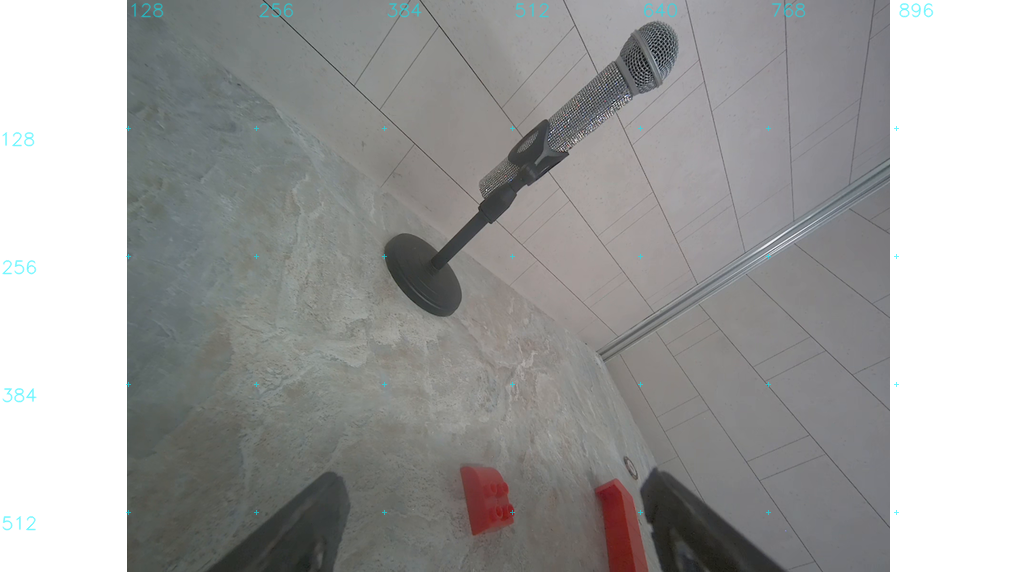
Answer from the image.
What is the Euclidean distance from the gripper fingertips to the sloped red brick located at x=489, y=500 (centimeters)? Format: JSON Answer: {"answer_cm": 17.1}
